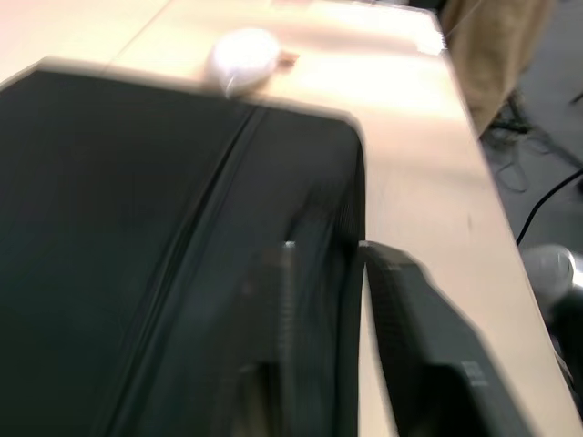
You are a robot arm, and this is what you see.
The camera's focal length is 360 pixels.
Need to know the nearer one: the spot at (523, 325) or the spot at (170, 16).
the spot at (523, 325)
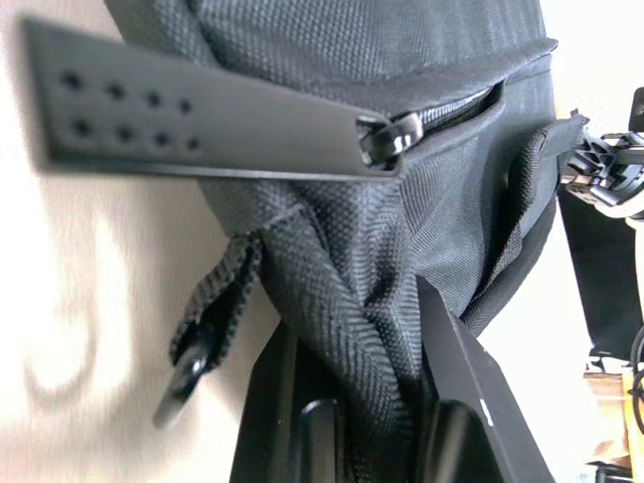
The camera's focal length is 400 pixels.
Need to know the nearer one: the spot at (277, 64) or the spot at (152, 464).
the spot at (277, 64)
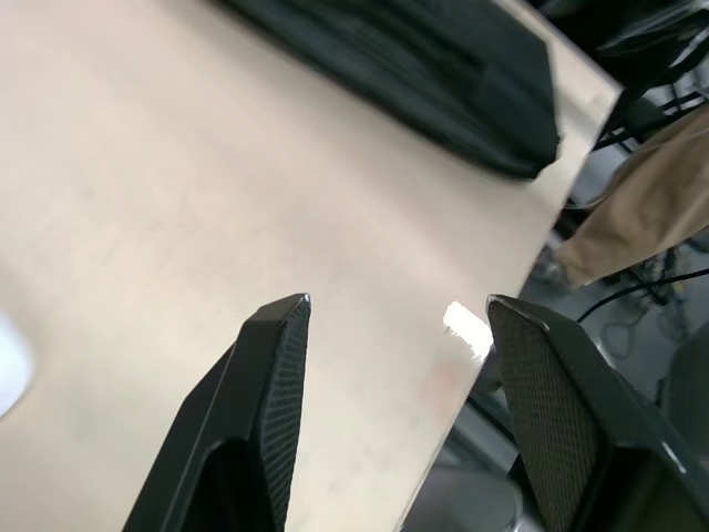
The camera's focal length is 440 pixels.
Need to know the nearer one: the spot at (428, 333) or the spot at (65, 257).
the spot at (65, 257)
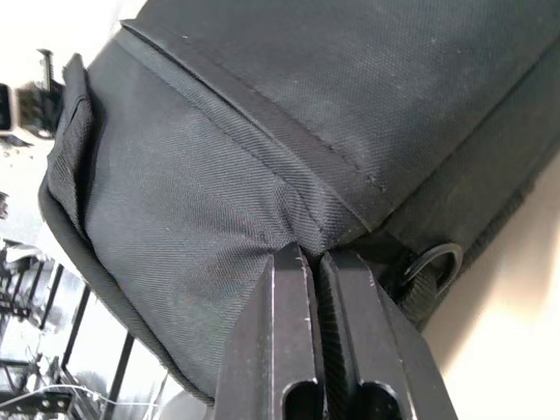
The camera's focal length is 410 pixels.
Need to know the nearer one: the spot at (276, 5) or the spot at (366, 103).
the spot at (366, 103)
